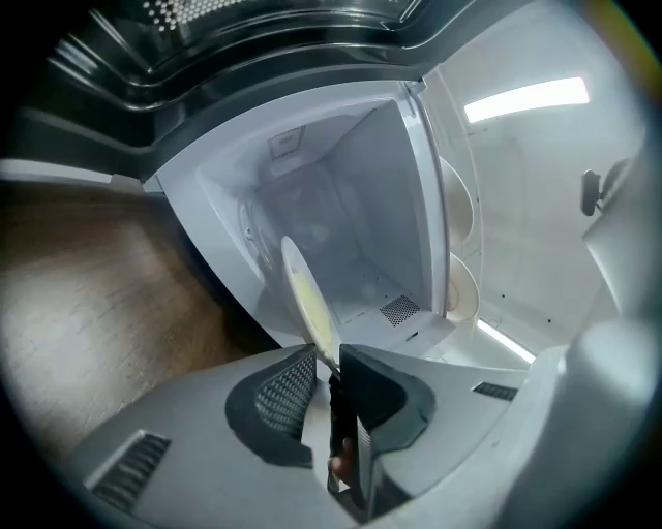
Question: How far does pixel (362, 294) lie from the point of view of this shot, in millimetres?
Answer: Around 308 millimetres

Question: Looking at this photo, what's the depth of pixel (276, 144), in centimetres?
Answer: Around 18.5 centimetres

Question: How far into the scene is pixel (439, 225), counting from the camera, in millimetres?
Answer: Around 156 millimetres

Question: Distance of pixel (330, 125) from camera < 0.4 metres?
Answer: Yep

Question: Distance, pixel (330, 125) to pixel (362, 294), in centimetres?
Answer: Around 28.4 centimetres

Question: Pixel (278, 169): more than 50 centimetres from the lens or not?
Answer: Nope

